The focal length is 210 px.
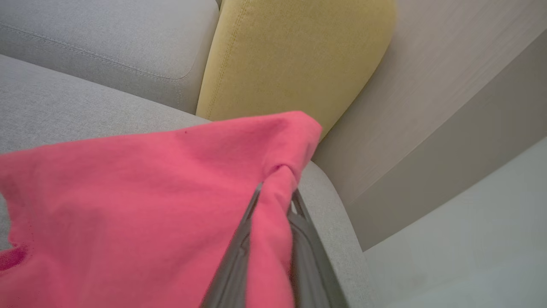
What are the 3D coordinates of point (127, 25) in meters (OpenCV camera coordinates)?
(-0.325, -0.323, 0.451)

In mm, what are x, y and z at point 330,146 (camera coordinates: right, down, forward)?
(142, -63, 529)

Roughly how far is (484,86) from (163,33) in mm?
663

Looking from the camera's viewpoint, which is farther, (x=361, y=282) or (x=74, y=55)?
(x=74, y=55)

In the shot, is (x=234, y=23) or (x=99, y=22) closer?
(x=234, y=23)

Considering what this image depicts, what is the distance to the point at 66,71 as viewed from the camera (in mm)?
370

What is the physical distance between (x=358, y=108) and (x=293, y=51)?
8.03 inches

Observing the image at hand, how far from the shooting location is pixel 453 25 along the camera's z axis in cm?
32.6

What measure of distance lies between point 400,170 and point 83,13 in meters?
0.69

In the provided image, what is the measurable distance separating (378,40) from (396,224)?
1.414 feet

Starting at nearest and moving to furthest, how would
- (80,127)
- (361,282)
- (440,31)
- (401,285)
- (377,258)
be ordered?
(80,127) < (361,282) < (440,31) < (401,285) < (377,258)

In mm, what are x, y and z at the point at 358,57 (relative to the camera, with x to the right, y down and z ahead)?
(158, -211, 386)

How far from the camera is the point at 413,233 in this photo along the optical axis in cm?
54.6

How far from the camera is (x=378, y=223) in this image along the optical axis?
1.726ft

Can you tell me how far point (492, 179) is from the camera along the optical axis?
419mm

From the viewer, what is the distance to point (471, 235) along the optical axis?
43.9 cm

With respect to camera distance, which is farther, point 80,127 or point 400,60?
point 400,60

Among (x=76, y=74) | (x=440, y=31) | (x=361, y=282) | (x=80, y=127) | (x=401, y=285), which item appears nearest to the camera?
(x=80, y=127)

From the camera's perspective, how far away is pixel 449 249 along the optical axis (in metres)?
0.47

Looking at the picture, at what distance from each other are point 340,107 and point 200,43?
479 mm

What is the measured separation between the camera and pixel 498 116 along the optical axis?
310 mm

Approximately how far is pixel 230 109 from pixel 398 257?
0.58m

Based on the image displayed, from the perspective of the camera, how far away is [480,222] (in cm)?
43.0
